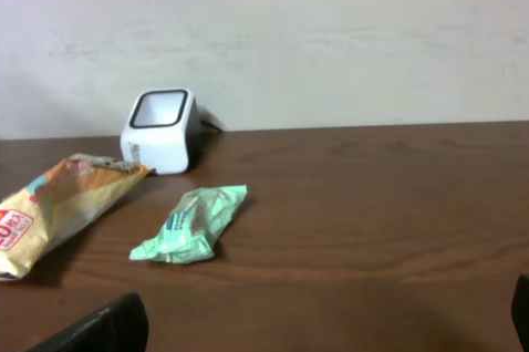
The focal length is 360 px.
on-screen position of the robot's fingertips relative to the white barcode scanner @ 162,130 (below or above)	Below.
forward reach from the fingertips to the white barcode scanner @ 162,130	38.7 cm.
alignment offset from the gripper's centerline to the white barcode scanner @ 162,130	Left by 21.1 cm, down by 5.8 cm.
